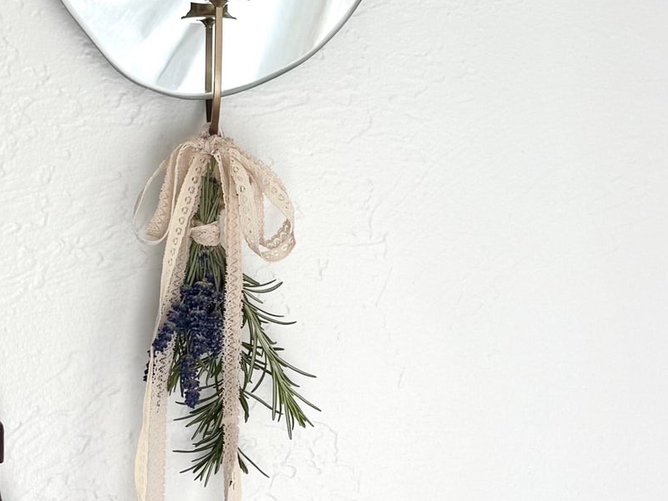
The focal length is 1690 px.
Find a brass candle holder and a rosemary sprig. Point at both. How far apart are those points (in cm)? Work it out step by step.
Brass candle holder: pixel (213, 2), depth: about 100.0 cm
Rosemary sprig: pixel (253, 360), depth: about 104.7 cm
Offset in the image plane: about 22.2 cm
Depth offset = 104.7 - 100.0 = 4.7 cm
Distance = sqrt(offset in the image plane^2 + depth offset^2) = sqrt(22.2^2 + 4.7^2) = 22.7 cm
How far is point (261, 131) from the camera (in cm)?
108.8
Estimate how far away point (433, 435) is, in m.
1.114
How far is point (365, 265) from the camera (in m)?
1.105
